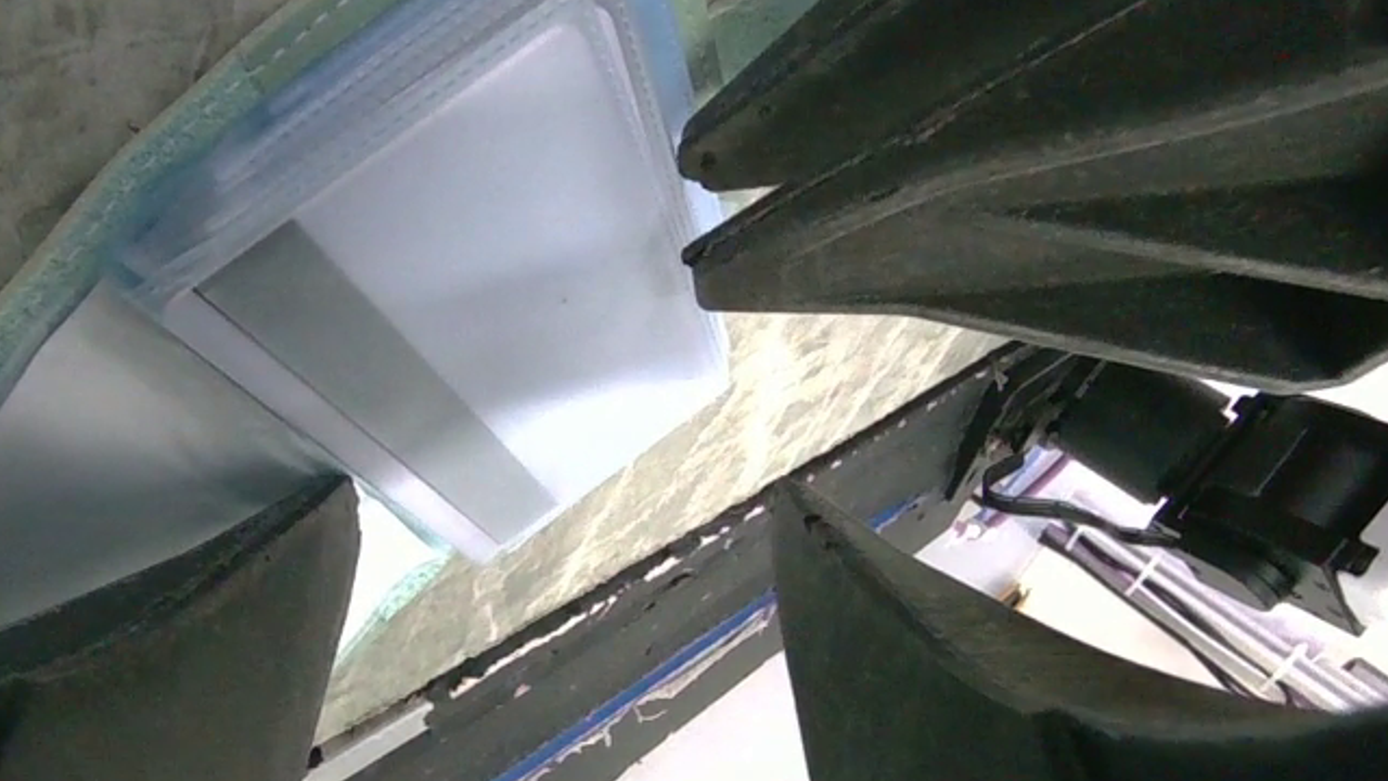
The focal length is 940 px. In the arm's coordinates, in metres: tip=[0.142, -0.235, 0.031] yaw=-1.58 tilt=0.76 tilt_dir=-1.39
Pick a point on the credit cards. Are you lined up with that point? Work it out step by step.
Credit cards: at (480, 293)
Spot straight below the gripper: (523, 466)
Offset right in the picture ≈ -0.006 m
Offset up in the picture ≈ 0.040 m
Picture right, in the arm's axes = (cos(yaw), sin(yaw)) = (cos(-1.58), sin(-1.58)) = (-0.009, -1.000)
Picture up, in the arm's axes = (-sin(yaw), cos(yaw)) = (1.000, -0.009)
Move = offset right · picture right + offset up · picture up = -0.006 · (-0.009, -1.000) + 0.040 · (1.000, -0.009) = (0.040, 0.006) m
New position = tip + move = (0.142, -0.235) + (0.040, 0.006) = (0.182, -0.229) m
Distance to move = √(0.040² + 0.006²) = 0.040 m
Lined up (within 0.02 m)? 0.040 ≥ 0.02, so no
